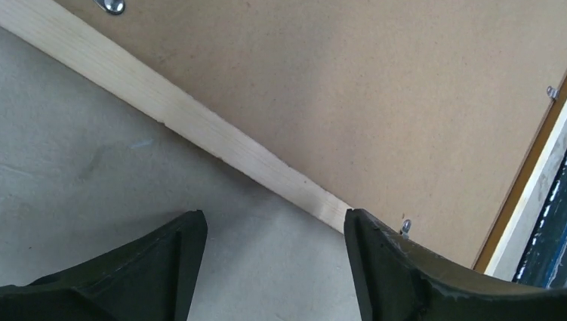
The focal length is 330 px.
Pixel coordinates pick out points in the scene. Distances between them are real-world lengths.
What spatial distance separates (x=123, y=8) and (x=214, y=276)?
4.86 inches

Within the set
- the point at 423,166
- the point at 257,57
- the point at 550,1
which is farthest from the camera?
the point at 550,1

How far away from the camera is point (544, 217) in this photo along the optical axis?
33.6 centimetres

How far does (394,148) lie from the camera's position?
202 mm

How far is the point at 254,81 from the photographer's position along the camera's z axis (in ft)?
0.492

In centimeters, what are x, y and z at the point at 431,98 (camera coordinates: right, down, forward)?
(9.8, -4.1, 21.2)

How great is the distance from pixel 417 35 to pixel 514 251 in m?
0.258

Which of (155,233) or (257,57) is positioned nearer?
(155,233)

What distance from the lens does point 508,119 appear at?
10.03 inches

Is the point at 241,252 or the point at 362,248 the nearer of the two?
the point at 362,248

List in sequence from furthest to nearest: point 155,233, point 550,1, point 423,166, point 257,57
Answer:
1. point 550,1
2. point 423,166
3. point 257,57
4. point 155,233

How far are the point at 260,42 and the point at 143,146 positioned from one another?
0.069 meters

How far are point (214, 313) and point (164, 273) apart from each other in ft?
0.261

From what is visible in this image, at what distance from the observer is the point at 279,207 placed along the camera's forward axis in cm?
17.4

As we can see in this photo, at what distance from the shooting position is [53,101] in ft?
0.391

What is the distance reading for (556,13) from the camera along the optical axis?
0.264 meters

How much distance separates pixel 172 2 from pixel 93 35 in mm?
34

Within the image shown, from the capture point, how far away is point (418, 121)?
0.686ft

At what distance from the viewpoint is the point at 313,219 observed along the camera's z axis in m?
0.186

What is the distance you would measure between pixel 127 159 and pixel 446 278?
0.122 metres

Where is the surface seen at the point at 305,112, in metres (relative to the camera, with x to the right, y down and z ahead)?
(0.011, -0.025, 0.167)

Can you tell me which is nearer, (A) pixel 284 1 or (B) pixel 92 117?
(B) pixel 92 117

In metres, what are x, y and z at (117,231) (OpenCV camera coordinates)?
(-0.069, 0.030, 0.137)
